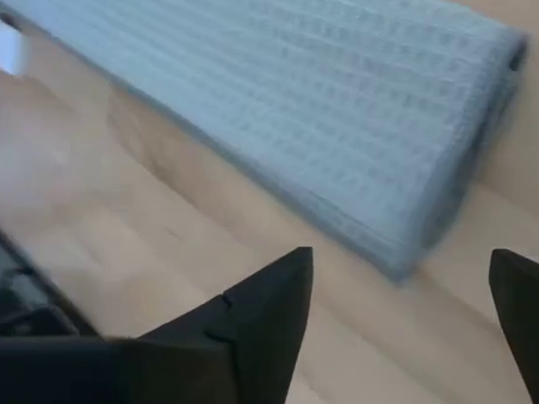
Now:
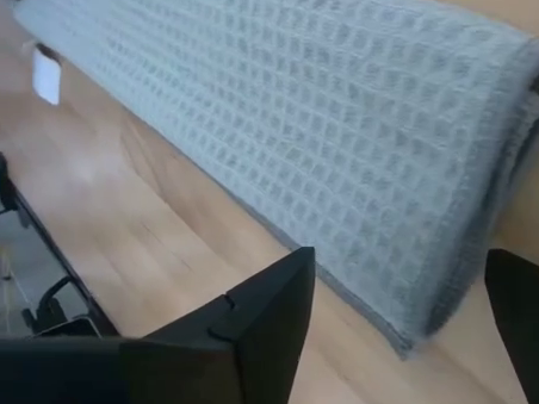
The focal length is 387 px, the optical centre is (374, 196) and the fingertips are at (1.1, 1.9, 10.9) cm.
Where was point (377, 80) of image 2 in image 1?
[393, 54]
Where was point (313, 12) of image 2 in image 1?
[335, 0]
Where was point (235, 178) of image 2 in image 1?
[248, 140]
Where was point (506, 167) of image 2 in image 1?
[491, 118]
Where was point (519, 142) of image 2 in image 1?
[501, 102]
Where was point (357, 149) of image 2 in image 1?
[368, 110]
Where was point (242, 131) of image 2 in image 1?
[256, 100]
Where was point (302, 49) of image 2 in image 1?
[323, 29]
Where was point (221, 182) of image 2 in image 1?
[233, 148]
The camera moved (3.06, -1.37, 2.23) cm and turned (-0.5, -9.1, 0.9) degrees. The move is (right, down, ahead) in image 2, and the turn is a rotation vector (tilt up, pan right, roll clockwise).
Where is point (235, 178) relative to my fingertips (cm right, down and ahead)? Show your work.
Match in image 1: (248, 140)
Lens distortion: small
Corrected for the turn = (248, 140) rotated by (0.5, 9.1, -0.9) degrees = (312, 140)
Shift in x = 312 - 235 = 77 px
Pixels from centre = 312 - 374 = -62 px
Depth = (focal length × move right - pixels from centre × move ahead) / shift = (387 × 3.06 - (-62) × 2.23) / 77 = (1184.22 - (-138.26)) / 77 = 1322.48 / 77 = 17.2 cm
Right of the camera = (x - centre x) × depth / focal length = (235 - 374) × 17.2 / 387 = -6.2 cm
Down from the camera = (y - centre y) × depth / focal length = (178 - 196) × 17.2 / 387 = -0.8 cm
From the fingertips = (right, down, depth) - fingertips = (-6.2, -0.8, 17.2) - (1.1, 1.9, 10.9) = (-7.3, -2.7, 6.3) cm
Is that point where the fingertips would close? no
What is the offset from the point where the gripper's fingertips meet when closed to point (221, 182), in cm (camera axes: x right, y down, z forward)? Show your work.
Match in image 1: (233, 148)
Lens distortion: small
Corrected for the turn = (233, 148) rotated by (0.5, 9.1, -0.9) degrees = (299, 148)
Shift in x = 299 - 221 = 78 px
Pixels from centre = 299 - 374 = -75 px
Depth = (focal length × move right - pixels from centre × move ahead) / shift = (387 × 3.06 - (-75) × 2.23) / 78 = (1184.22 - (-167.25)) / 78 = 1351.47 / 78 = 17.3 cm
Right of the camera = (x - centre x) × depth / focal length = (221 - 374) × 17.3 / 387 = -6.8 cm
Down from the camera = (y - centre y) × depth / focal length = (182 - 196) × 17.3 / 387 = -0.6 cm
From the fingertips = (right, down, depth) - fingertips = (-6.8, -0.6, 17.3) - (1.1, 1.9, 10.9) = (-7.9, -2.5, 6.4) cm
Is that point where the fingertips would close? no
